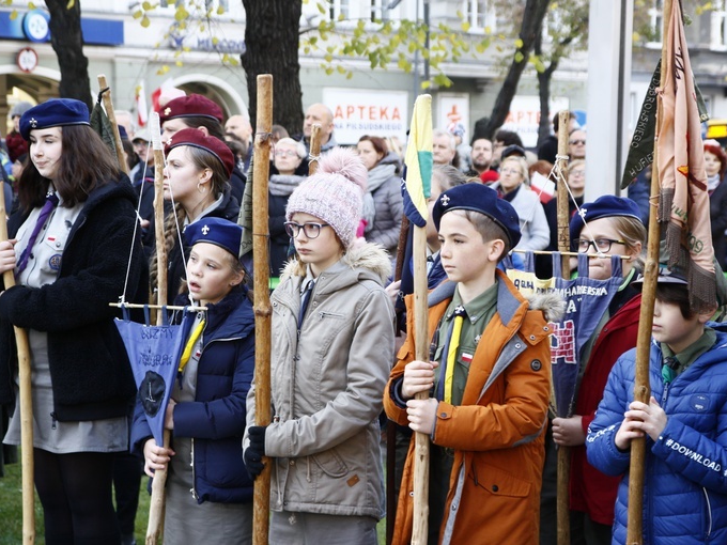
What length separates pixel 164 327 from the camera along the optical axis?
4.04 meters

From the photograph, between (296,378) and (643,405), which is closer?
(643,405)

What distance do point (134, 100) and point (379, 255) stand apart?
74.2ft

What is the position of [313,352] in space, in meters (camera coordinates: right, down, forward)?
(-0.19, 0.30, 3.87)

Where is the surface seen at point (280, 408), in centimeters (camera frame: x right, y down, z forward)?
(-32, 52, 391)

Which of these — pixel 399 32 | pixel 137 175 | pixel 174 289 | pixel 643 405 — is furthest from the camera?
pixel 399 32

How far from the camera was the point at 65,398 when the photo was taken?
434cm

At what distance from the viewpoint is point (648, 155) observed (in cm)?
386

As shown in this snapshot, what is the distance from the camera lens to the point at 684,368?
3.49m

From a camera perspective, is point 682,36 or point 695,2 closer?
point 682,36

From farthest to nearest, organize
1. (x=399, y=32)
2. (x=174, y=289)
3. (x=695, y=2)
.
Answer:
(x=695, y=2), (x=399, y=32), (x=174, y=289)

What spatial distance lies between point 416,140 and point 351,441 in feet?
3.96

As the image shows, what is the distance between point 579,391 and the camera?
431 centimetres

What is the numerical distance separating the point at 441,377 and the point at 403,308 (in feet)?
5.00

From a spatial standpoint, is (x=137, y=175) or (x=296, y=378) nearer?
(x=296, y=378)

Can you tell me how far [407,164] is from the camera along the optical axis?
11.6ft

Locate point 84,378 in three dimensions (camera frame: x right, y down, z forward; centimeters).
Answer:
(-119, 45, 434)

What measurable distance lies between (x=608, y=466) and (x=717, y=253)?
8136mm

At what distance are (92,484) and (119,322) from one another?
2.68ft

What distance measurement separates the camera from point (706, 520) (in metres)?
3.39

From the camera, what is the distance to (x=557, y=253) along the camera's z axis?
14.2 ft

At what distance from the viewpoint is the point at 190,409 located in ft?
13.2

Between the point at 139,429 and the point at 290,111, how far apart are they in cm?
704
